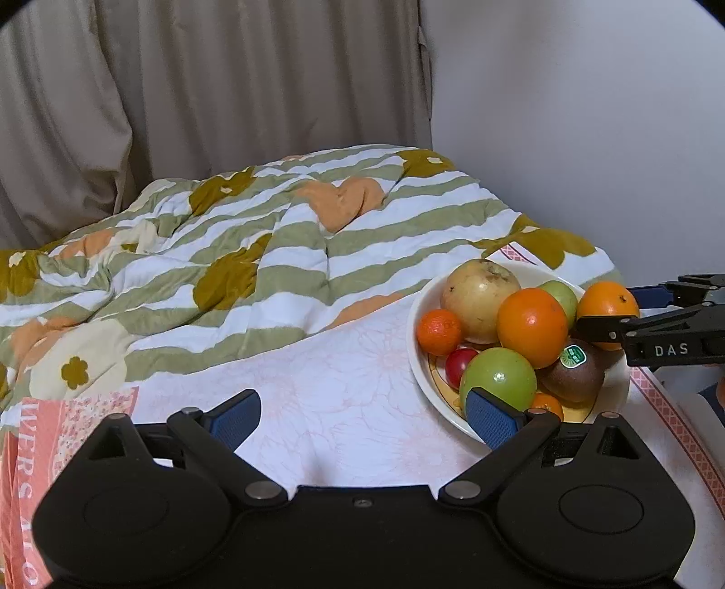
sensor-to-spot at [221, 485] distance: 62 millimeters
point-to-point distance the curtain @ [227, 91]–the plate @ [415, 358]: 1191 millimeters
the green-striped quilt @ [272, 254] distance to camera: 633 millimeters
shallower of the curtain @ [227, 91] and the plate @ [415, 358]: The plate
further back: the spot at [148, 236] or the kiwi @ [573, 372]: The spot at [148, 236]
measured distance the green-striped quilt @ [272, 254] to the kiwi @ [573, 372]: 558 millimeters
